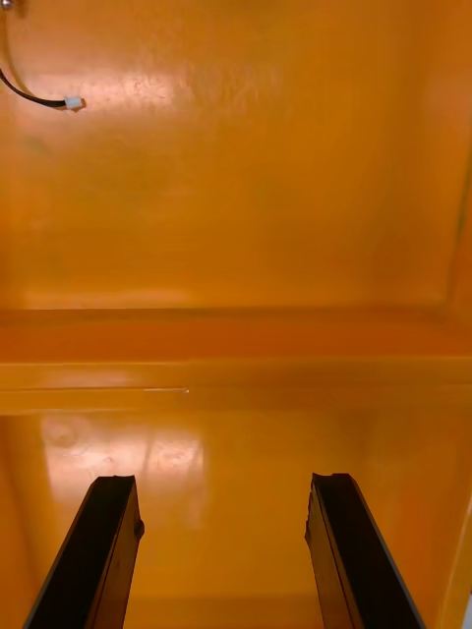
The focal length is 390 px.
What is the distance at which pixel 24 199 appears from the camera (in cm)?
22.5

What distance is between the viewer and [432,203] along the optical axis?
0.229 meters

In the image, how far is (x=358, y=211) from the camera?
23.0 centimetres

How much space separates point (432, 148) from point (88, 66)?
196 millimetres

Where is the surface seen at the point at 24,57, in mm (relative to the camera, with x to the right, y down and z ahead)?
(-107, -131, 202)

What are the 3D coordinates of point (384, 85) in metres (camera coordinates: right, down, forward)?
(0.086, -0.120, 0.209)

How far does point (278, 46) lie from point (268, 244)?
105mm

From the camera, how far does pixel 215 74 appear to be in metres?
0.206

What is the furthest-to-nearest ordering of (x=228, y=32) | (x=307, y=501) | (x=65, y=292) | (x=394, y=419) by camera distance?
(x=307, y=501), (x=394, y=419), (x=65, y=292), (x=228, y=32)

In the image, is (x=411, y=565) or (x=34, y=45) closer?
(x=34, y=45)

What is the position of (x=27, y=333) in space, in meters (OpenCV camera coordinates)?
(-0.117, 0.017, 0.226)

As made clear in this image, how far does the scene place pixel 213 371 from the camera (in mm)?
196

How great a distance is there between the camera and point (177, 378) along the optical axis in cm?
19.7

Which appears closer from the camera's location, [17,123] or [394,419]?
[17,123]

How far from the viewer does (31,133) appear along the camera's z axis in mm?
214

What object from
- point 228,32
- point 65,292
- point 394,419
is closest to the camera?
point 228,32

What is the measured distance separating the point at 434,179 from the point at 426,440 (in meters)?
0.172

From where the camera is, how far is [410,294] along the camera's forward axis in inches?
9.72

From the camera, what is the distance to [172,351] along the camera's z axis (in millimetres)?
202

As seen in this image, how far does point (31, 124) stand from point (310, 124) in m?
0.155

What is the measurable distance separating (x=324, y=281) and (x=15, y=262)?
0.631 ft

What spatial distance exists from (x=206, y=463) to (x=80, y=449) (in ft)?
0.304

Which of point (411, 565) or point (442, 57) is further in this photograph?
point (411, 565)
